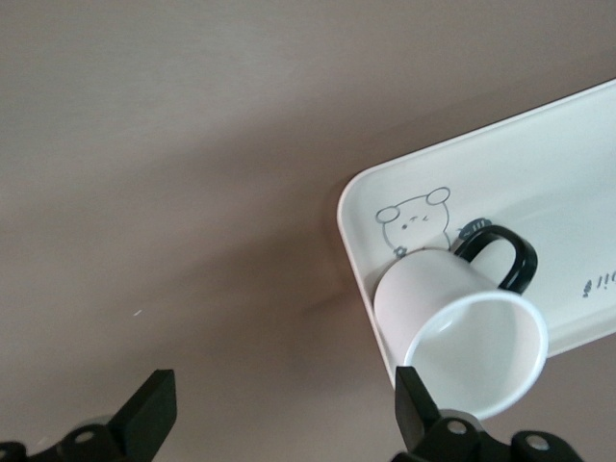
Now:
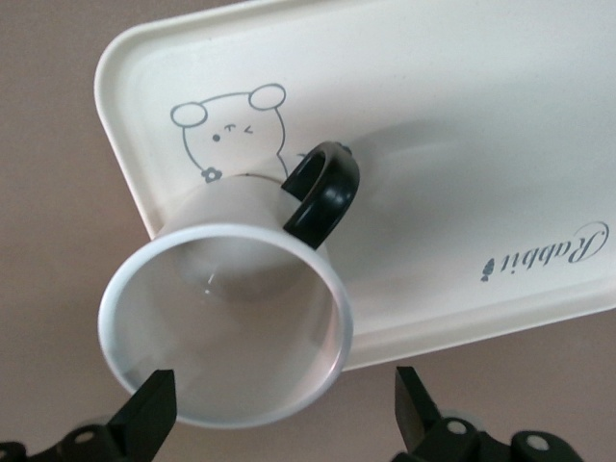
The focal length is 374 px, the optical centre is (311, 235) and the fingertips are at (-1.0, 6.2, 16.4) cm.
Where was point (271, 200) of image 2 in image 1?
[465, 267]
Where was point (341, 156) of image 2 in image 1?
[521, 239]
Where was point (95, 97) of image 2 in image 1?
[339, 216]
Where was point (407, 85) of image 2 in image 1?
[528, 174]
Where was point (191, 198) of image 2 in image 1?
[398, 272]
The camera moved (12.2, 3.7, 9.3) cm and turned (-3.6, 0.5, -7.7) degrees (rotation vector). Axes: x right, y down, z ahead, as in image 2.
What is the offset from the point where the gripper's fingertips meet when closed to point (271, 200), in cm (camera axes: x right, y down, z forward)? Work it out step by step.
Match in image 1: (465, 267)
Lens distortion: small
With the camera's turn undone = (465, 267) rotated by (3.6, -0.5, 7.7) degrees = (456, 263)
Shift in x = 456 - 271 = 185 px
Pixels from centre = 456 - 311 = 145 px
Depth = (focal length * move right - pixels from centre * move ahead) / shift = (374 * 12.2 - 145 * 9.3) / 185 = (4562.8 - 1348.5) / 185 = 3214.3 / 185 = 17.4 cm
Right of the camera = (x - centre x) * depth / focal length = (271 - 311) * 17.4 / 374 = -1.9 cm
Down from the camera = (y - centre y) * depth / focal length = (200 - 235) * 17.4 / 374 = -1.6 cm
From the fingertips = (right, down, depth) - fingertips = (-1.9, -1.6, 17.4) - (-1.0, 6.2, 16.4) = (-0.9, -7.8, 1.0) cm
Between the fingers? no
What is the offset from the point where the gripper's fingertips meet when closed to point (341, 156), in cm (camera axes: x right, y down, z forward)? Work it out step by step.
Match in image 1: (521, 239)
Lens distortion: small
With the camera's turn undone = (521, 239) rotated by (3.6, -0.5, 7.7) degrees = (516, 243)
Shift in x = 516 - 341 = 175 px
Pixels from centre = 516 - 311 = 205 px
Depth = (focal length * move right - pixels from centre * move ahead) / shift = (374 * 12.2 - 205 * 9.3) / 175 = (4562.8 - 1906.5) / 175 = 2656.3 / 175 = 15.2 cm
Right of the camera = (x - centre x) * depth / focal length = (341 - 311) * 15.2 / 374 = 1.2 cm
Down from the camera = (y - centre y) * depth / focal length = (156 - 235) * 15.2 / 374 = -3.2 cm
From the fingertips = (right, down, depth) - fingertips = (1.2, -3.2, 15.2) - (-1.0, 6.2, 16.4) = (2.2, -9.4, -1.2) cm
Between the fingers? no
